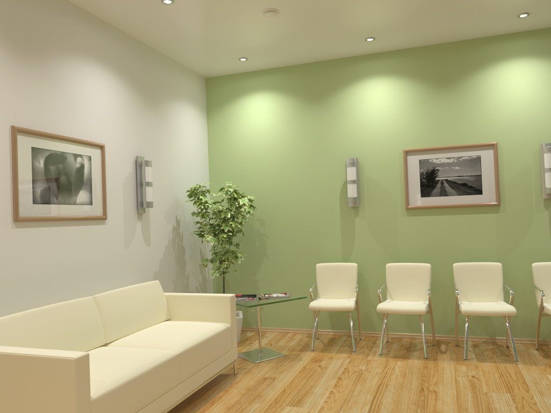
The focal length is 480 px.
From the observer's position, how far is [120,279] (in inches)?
179

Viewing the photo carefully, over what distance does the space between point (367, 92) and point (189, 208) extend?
2568mm

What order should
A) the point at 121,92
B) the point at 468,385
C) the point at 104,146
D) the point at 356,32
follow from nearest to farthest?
the point at 468,385, the point at 104,146, the point at 121,92, the point at 356,32

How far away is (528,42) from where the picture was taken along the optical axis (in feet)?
16.8

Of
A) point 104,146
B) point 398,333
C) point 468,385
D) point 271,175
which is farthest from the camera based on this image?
point 271,175

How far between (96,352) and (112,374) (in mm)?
580

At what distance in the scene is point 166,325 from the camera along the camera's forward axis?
4241mm

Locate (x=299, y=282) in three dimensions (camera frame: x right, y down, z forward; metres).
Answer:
(0.30, 0.95, 5.93)

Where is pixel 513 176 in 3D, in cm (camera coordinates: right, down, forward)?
(257, -32, 515)

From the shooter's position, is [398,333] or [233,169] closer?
[398,333]

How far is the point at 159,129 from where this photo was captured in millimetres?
5287

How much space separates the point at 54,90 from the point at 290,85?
2974 mm

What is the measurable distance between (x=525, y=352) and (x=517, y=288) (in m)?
0.68

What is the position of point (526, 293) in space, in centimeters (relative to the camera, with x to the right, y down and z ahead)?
(268, 93, 510)

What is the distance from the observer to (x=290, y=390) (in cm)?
398

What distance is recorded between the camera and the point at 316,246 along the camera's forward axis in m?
5.87

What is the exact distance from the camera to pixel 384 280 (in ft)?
18.4

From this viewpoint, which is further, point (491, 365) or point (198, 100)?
point (198, 100)

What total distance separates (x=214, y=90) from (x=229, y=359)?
3.60m

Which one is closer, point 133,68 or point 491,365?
point 491,365

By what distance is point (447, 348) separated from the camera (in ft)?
16.5

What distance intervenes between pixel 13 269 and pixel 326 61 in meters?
4.15

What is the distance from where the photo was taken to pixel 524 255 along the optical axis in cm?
511
